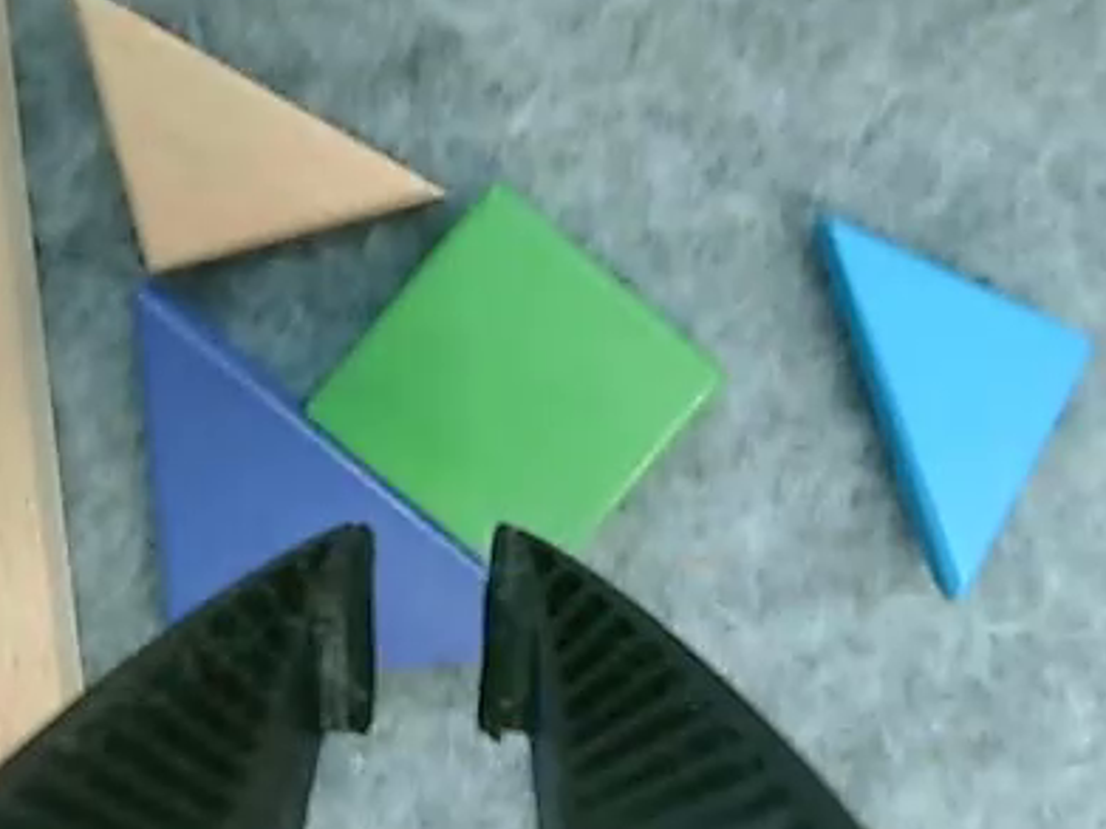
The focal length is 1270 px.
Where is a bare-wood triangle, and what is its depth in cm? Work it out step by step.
Pixel: (222, 159)
Edges: (150, 271), (257, 84)
Size in the image = √((257 - 150)² + (271 - 84)²) = 215 px
True size ≈ 2.4 cm
Depth = focal length × true size / size in the image = 1270 × 2.4 / 215 = 14.2 cm
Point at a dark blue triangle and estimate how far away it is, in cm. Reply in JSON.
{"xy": [239, 482], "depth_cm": 14.7}
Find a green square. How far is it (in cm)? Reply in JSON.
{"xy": [516, 372], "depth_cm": 14.6}
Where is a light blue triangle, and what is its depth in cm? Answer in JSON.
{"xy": [957, 386], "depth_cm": 14.8}
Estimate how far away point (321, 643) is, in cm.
11.1
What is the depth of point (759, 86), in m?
0.15
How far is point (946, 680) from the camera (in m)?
0.16
